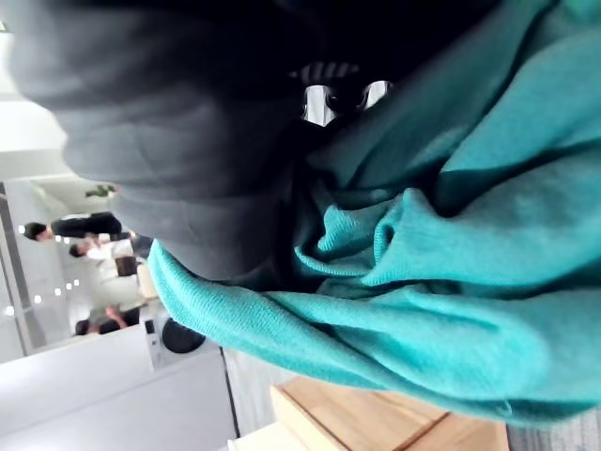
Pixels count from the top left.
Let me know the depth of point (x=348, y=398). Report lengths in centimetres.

Around 73 cm

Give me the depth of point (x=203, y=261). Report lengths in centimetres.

Around 7 cm

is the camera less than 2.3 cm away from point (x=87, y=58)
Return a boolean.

False

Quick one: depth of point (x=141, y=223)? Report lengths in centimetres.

Around 7 cm

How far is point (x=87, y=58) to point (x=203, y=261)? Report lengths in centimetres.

Around 5 cm

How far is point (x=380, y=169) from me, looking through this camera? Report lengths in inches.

Around 3 in

